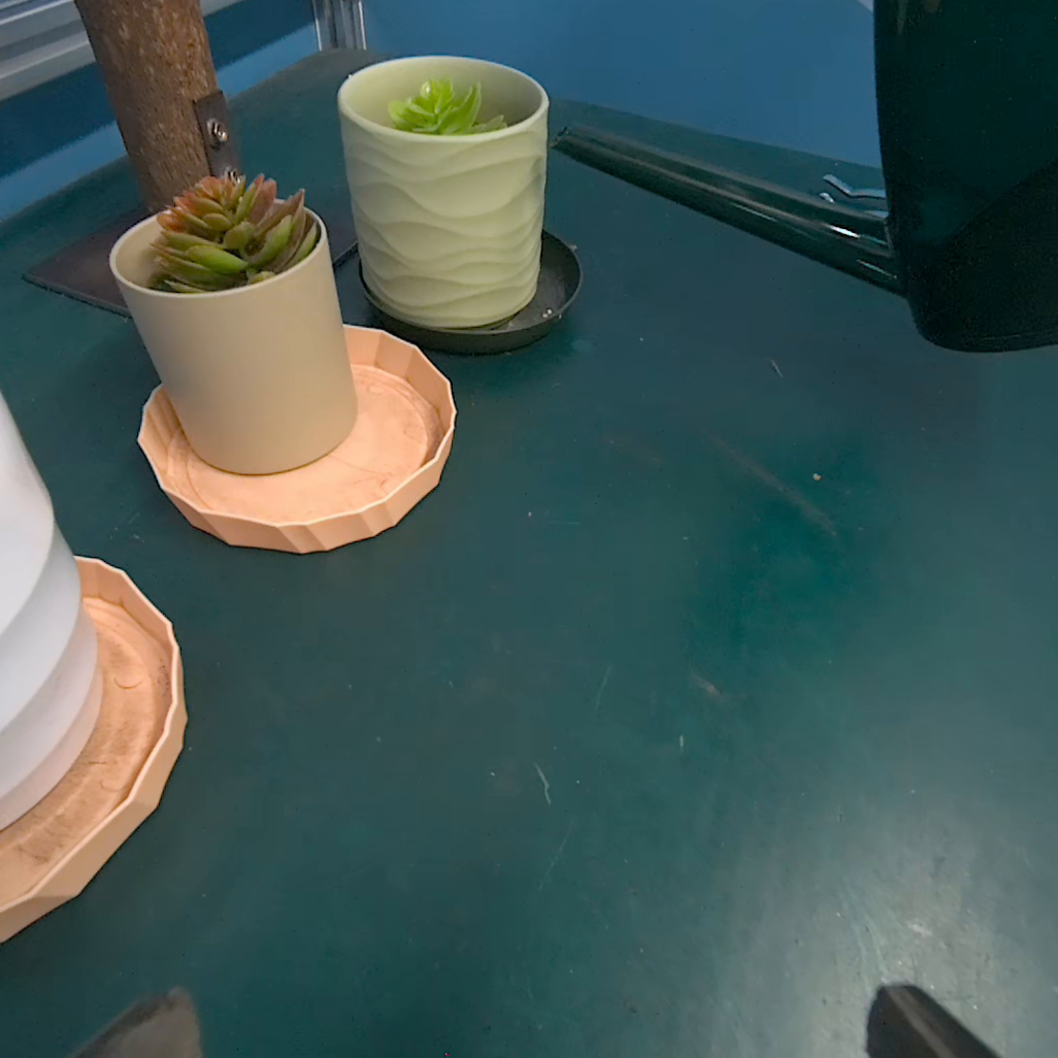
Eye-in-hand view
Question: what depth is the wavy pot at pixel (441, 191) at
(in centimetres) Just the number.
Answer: 33.1

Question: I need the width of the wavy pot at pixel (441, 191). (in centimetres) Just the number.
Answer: 9.8

